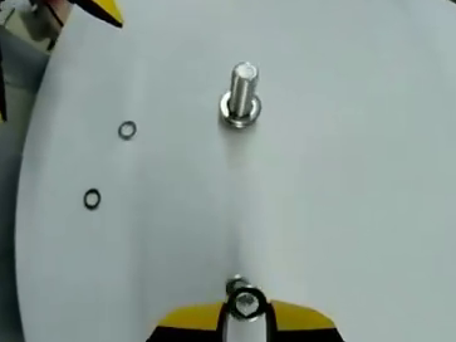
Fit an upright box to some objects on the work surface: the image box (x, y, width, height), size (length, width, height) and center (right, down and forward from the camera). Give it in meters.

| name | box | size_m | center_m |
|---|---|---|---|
| silver metal bolt | [220, 62, 41, 66] | [0.033, 0.027, 0.066] | [0.010, -0.056, 0.206] |

